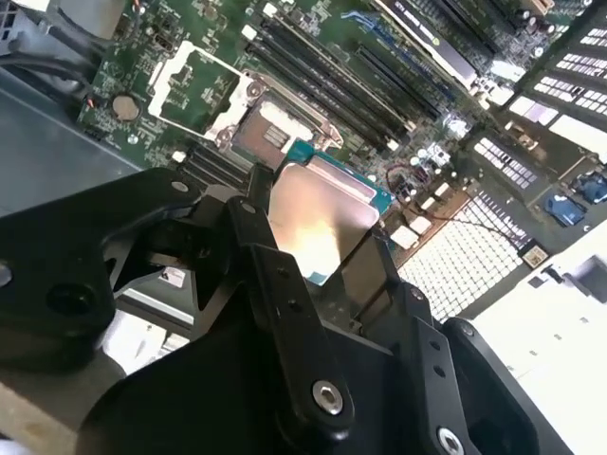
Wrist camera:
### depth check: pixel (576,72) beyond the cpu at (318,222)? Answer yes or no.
yes

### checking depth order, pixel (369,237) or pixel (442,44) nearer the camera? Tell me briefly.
Pixel (369,237) is nearer the lens.

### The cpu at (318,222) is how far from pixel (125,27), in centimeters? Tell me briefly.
Straight line: 24.4 cm.

